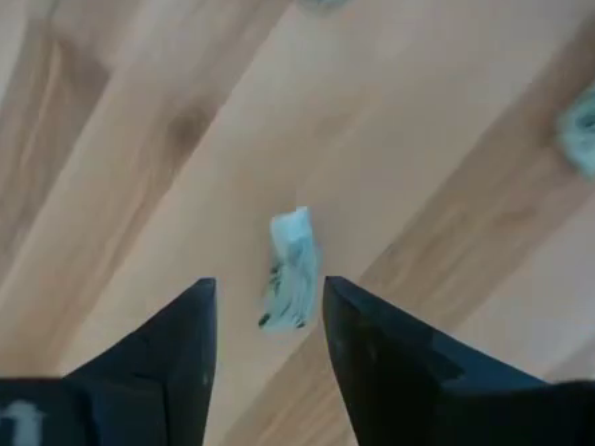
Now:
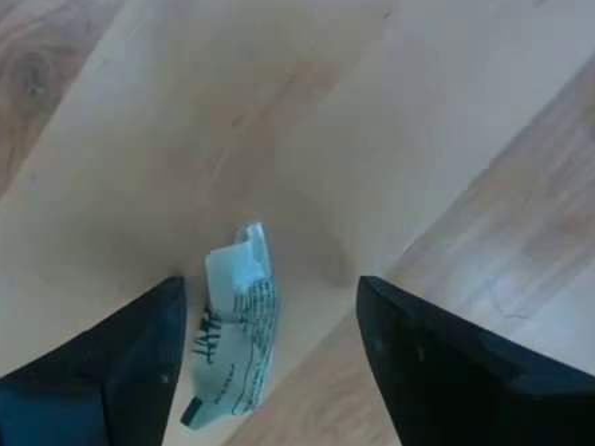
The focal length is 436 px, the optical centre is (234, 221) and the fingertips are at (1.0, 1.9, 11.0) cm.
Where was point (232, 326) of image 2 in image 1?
[289, 266]
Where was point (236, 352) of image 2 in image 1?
[292, 283]
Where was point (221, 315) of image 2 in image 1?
[283, 260]
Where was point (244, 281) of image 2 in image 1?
[295, 239]
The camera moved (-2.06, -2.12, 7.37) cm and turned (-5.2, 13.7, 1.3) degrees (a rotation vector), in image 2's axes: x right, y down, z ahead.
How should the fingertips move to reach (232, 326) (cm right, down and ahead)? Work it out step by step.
In image 1: (289, 266)
Lens distortion: small
Corrected for the turn = (289, 266) rotated by (5.2, -13.7, -1.3) degrees = (185, 226)
Disparity in y = 226 - 326 = -100 px
Pixels from centre = 226 - 221 = 5 px
Depth = (focal length × move down - pixels from centre × move ahead) / disparity = (436 × (-2.12) - 5 × 7.37) / (-100) = (-924.32 - 36.85) / (-100) = -961.17 / (-100) = 9.6 cm
Right of the camera = (x - centre x) × depth / focal length = (232 - 234) × 9.6 / 436 = 0.0 cm
Down from the camera = (y - centre y) × depth / focal length = (326 - 221) × 9.6 / 436 = 2.3 cm
From the fingertips = (right, down, depth) - fingertips = (0.0, 2.3, 9.6) - (1.0, 1.9, 11.0) = (-1.0, 0.4, -1.4) cm
Between the fingers? yes
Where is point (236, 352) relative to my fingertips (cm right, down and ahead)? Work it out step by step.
In image 1: (292, 283)
Lens distortion: small
Corrected for the turn = (292, 283) rotated by (5.2, -13.7, -1.3) degrees = (188, 243)
Disparity in y = 243 - 352 = -109 px
Pixels from centre = 243 - 221 = 22 px
Depth = (focal length × move down - pixels from centre × move ahead) / disparity = (436 × (-2.12) - 22 × 7.37) / (-109) = (-924.32 - 162.14) / (-109) = -1086.46 / (-109) = 10.0 cm
Right of the camera = (x - centre x) × depth / focal length = (236 - 234) × 10.0 / 436 = 0.0 cm
Down from the camera = (y - centre y) × depth / focal length = (352 - 221) × 10.0 / 436 = 3.0 cm
From the fingertips = (right, down, depth) - fingertips = (0.0, 3.0, 10.0) - (1.0, 1.9, 11.0) = (-1.0, 1.1, -1.0) cm
Between the fingers? yes
